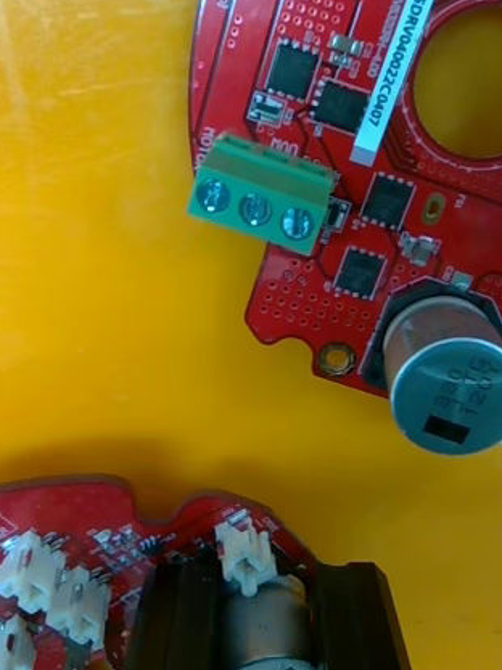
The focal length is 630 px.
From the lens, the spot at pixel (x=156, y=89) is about 8 cm away.
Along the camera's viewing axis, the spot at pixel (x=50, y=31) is 8 cm out.
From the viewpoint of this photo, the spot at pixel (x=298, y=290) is 9 cm away.
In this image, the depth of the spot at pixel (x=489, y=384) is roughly 7 cm.
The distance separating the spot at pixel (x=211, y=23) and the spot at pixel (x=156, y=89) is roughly 1 cm.
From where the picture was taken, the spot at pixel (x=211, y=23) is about 8 cm away.
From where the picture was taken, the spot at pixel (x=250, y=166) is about 7 cm away.
